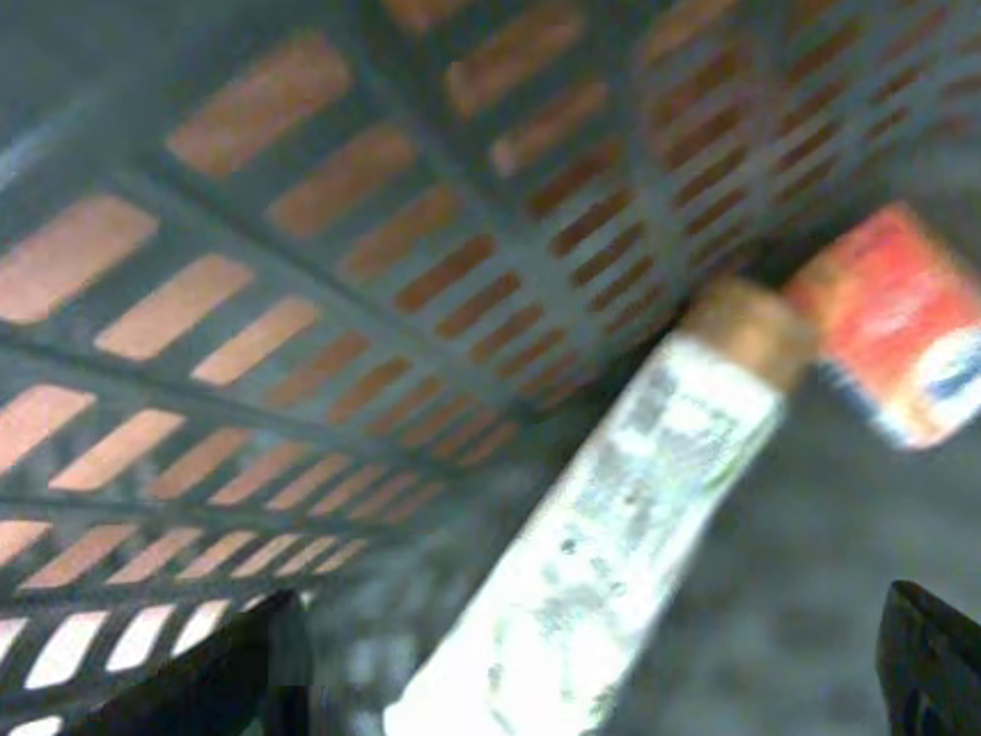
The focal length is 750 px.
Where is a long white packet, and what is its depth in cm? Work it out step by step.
Position in the image: (599, 537)
Edges: (547, 495), (674, 589)
Size in pixels = sqrt((674 - 547)^2 + (589 - 495)^2) = 158 px
Actual size ≈ 5.5 cm
Distance from the camera = focal length * actual size / size in pixels = 750 * 5.5 / 158 = 26.1 cm
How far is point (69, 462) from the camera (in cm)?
14.1
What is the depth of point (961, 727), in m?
0.07
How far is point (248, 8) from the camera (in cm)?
9.2
